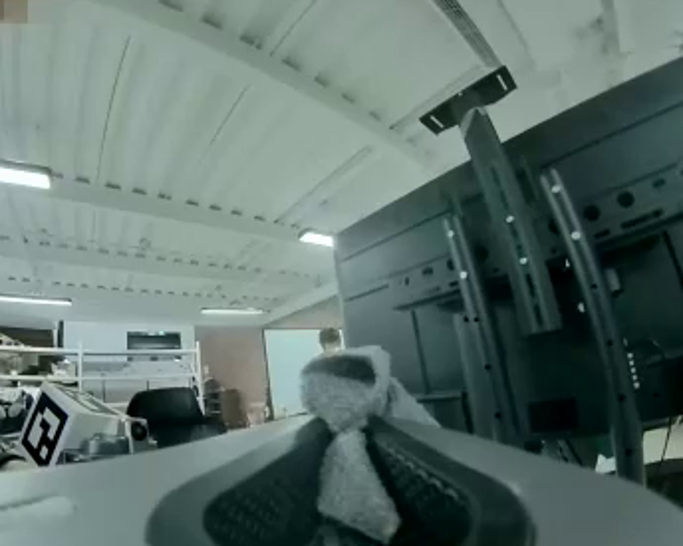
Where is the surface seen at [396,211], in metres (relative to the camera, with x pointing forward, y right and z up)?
(0.904, 0.168, 0.190)

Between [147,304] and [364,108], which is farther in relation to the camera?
[147,304]

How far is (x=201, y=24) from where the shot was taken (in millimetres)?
1194

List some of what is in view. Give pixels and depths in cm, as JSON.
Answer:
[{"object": "stand", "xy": [590, 278], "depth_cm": 40.4}, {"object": "grey cloth", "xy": [346, 429], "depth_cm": 9.6}]

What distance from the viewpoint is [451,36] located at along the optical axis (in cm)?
144.7

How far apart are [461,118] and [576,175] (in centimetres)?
29.8

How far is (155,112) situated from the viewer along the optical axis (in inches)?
66.77

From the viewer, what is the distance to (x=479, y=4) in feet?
3.34

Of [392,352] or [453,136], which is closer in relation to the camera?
[392,352]

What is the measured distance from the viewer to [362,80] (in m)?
1.76

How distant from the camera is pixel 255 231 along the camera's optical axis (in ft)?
10.80

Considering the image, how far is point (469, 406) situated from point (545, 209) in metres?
0.47

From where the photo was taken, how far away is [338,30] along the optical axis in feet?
4.59

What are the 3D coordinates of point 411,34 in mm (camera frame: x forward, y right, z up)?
(1439, 402, 1387)

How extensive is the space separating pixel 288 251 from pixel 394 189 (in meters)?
1.80

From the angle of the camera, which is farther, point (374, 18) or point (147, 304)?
point (147, 304)

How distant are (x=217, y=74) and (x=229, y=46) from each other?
0.971 ft

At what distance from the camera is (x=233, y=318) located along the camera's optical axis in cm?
567.2
